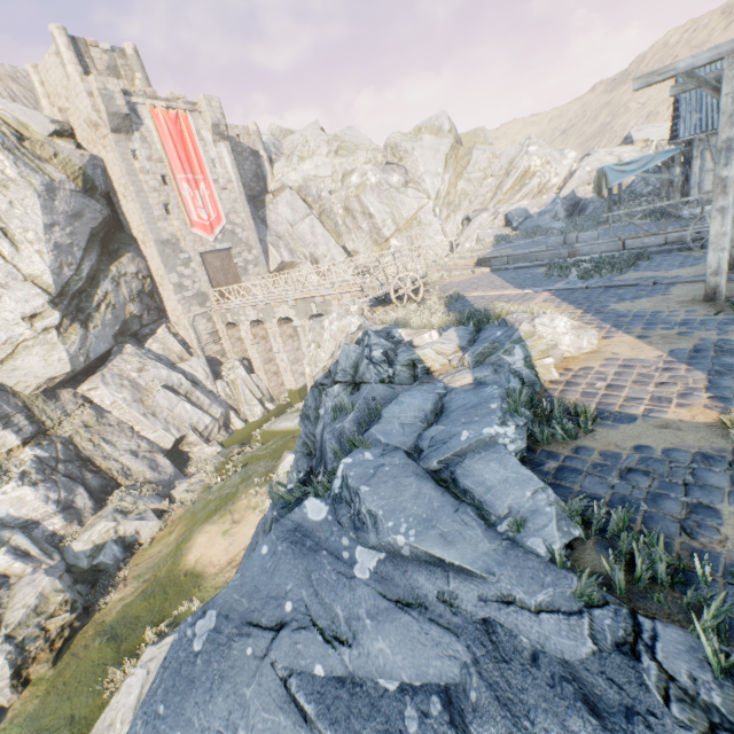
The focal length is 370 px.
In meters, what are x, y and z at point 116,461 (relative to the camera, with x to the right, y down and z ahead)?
(-13.98, 5.28, 20.47)

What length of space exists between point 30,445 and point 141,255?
46.7 feet

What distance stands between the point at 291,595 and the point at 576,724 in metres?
1.85

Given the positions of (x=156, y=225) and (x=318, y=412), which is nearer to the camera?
(x=318, y=412)

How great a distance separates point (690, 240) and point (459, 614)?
1427 centimetres

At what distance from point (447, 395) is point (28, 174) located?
2692 centimetres

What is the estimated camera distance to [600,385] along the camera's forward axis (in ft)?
16.6

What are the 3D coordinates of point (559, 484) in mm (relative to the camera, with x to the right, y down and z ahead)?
(1859, 1137, 3551)

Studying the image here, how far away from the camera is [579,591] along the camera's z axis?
93.1 inches

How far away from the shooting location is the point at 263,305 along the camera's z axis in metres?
25.1

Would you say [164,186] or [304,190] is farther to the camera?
[304,190]

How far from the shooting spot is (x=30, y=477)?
17.1m

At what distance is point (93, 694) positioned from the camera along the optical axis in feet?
35.6

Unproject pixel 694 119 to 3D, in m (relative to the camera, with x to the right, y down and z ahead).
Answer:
(14.14, -10.68, 15.85)

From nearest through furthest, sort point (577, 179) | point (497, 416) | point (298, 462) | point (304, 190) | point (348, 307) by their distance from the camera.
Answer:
point (497, 416)
point (298, 462)
point (348, 307)
point (577, 179)
point (304, 190)

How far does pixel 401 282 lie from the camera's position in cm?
1234

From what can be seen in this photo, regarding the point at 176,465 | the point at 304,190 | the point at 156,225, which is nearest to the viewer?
the point at 176,465

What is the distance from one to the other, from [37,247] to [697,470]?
90.1ft

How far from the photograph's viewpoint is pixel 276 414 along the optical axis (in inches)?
1073

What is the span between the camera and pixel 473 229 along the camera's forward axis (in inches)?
1296

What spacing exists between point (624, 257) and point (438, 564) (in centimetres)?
1224

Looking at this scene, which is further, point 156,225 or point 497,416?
point 156,225

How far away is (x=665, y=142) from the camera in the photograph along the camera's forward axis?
29250 mm
